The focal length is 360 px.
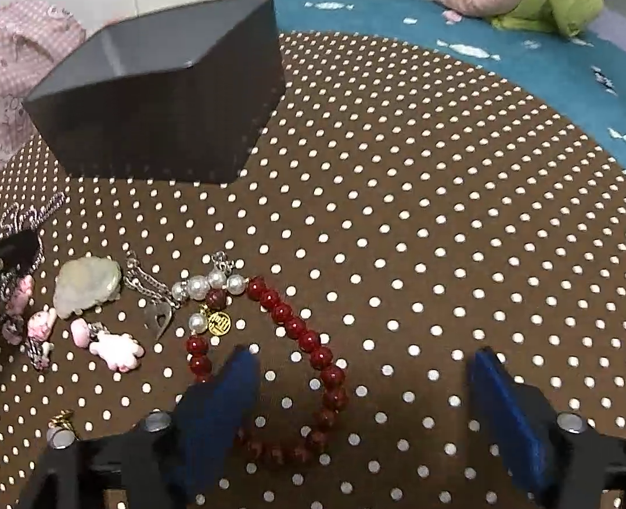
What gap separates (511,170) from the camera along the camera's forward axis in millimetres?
162

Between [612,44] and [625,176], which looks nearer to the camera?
[625,176]

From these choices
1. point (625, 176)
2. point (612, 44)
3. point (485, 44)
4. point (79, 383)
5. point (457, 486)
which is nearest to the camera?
point (457, 486)

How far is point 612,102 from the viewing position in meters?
0.634

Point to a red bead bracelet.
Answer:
[305, 340]

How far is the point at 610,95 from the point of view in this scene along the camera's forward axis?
25.73 inches

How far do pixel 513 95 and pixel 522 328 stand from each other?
17.0 cm

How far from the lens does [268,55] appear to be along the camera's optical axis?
181 mm

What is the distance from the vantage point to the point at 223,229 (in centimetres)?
16.2

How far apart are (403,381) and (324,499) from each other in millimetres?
50

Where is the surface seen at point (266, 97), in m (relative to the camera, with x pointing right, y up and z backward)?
(-0.029, 0.090, -0.193)

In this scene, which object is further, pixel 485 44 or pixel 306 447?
pixel 485 44

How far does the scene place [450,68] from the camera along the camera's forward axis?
8.75 inches

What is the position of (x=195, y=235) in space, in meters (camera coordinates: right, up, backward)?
(-0.055, 0.009, -0.162)

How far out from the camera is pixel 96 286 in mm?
144

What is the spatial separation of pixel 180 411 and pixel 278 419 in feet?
0.153

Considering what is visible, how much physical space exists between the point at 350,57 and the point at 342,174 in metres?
0.126

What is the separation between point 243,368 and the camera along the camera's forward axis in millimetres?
101
